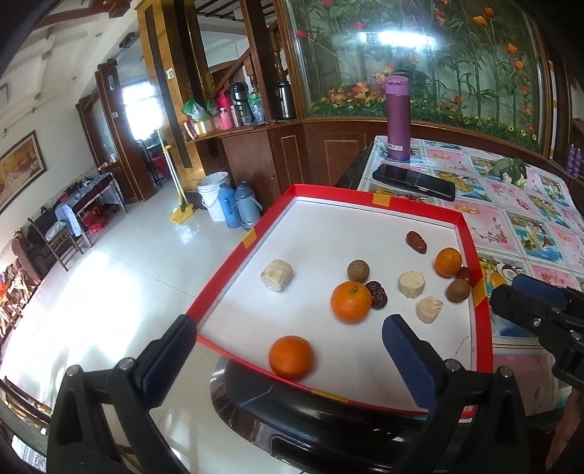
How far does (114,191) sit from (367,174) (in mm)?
3727

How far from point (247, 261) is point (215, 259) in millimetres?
1365

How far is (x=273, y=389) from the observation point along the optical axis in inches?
5.99

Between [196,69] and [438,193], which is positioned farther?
[196,69]

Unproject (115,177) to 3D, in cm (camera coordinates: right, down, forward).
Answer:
(-286.3, -123.6, 275.2)

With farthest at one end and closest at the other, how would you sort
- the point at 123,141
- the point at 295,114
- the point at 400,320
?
the point at 123,141 > the point at 295,114 > the point at 400,320

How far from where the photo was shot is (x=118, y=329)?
115.3 centimetres

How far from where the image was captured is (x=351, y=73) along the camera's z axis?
1.028 m

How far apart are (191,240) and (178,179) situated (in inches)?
31.07

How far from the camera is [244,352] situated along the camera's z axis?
0.175 meters

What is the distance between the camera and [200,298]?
19.5 cm

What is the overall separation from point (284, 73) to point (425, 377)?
1.784 metres

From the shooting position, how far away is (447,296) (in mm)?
185

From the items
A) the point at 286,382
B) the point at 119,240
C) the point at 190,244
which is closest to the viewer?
the point at 286,382

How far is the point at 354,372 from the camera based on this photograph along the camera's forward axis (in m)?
0.151

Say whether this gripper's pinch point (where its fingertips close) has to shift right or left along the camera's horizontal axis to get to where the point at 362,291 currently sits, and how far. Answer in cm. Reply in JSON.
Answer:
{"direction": "right", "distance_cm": 6.0}

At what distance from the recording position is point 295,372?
13.9 cm

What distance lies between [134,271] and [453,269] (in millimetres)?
2066

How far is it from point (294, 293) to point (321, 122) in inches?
54.55

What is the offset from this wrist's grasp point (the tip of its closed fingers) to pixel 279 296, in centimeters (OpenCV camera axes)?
(-0.9, 0.9, 8.4)

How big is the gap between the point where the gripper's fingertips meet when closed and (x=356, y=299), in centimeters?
6.6

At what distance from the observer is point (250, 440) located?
0.456ft

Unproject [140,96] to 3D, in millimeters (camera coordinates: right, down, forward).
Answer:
(-2516, -2634, 2482)

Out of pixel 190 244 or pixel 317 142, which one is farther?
pixel 190 244

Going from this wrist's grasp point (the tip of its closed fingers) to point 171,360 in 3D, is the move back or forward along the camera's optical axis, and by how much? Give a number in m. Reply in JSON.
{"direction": "back", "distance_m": 0.056}

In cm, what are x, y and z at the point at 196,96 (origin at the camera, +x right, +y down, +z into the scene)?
(-82.9, -139.7, 153.9)
